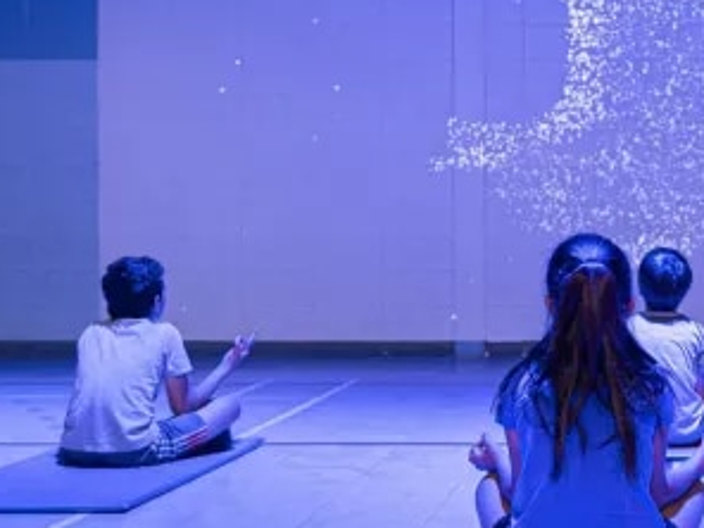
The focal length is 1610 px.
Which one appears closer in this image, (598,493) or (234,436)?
(598,493)

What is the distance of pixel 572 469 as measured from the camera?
3372 mm

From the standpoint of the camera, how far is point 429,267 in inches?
440

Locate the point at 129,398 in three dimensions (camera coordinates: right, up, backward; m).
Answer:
(-0.77, -0.48, -5.97)

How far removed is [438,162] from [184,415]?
5.12 meters

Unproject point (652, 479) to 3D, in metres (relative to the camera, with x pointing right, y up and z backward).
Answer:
(0.66, -0.48, -3.50)

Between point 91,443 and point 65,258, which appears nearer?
point 91,443

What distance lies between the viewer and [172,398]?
6.22 m

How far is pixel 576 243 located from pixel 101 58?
850cm

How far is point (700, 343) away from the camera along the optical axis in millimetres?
5647

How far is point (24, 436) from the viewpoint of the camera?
728 cm

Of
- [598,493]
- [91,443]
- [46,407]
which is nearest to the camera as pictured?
[598,493]

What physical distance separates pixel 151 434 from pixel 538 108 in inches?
215

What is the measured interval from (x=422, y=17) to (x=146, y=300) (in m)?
5.58

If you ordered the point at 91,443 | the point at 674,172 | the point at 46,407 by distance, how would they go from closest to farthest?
the point at 91,443 → the point at 46,407 → the point at 674,172

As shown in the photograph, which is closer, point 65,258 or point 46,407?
point 46,407

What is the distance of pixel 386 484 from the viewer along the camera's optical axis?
5.73 meters

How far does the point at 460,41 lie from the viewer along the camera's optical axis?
11.0 metres

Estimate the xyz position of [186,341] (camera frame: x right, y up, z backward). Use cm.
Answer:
(-111, -53, -1145)

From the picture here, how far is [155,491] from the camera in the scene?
5534mm

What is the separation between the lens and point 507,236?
36.1 ft

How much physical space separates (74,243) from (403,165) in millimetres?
2334

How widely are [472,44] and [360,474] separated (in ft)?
18.3
